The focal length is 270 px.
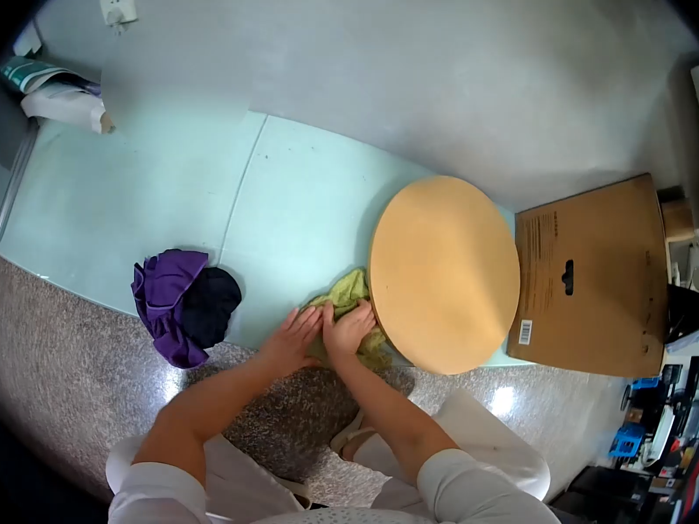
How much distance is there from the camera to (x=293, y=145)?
542 millimetres

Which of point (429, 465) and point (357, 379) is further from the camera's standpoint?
point (357, 379)

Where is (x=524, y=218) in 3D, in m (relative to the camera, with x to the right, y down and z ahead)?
(0.544, -0.140, 0.704)

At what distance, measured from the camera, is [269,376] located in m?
0.39

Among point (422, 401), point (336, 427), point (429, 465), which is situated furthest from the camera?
point (422, 401)

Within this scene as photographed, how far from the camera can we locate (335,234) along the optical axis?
547 millimetres

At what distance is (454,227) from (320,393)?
0.50 m

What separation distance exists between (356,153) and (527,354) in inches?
27.60

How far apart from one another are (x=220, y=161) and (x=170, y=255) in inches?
8.41

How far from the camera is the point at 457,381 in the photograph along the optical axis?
0.70 m

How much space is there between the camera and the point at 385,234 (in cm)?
53.9

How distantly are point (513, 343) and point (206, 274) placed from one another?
0.80 meters

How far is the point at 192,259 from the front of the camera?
0.43 m

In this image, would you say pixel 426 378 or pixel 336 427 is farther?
pixel 426 378

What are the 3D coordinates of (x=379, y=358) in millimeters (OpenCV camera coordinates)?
(61, 200, 529)

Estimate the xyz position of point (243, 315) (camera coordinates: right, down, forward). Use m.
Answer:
(-0.203, 0.101, 0.481)

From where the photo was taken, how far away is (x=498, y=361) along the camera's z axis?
0.60 meters

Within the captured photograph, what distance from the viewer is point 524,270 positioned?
67.5cm

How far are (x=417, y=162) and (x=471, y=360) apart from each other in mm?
519

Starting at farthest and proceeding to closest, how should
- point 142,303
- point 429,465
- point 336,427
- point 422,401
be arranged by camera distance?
point 422,401
point 336,427
point 142,303
point 429,465

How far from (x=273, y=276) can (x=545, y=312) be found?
694mm

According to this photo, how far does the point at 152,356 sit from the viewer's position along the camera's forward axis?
46.7 centimetres

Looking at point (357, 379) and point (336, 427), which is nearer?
point (357, 379)
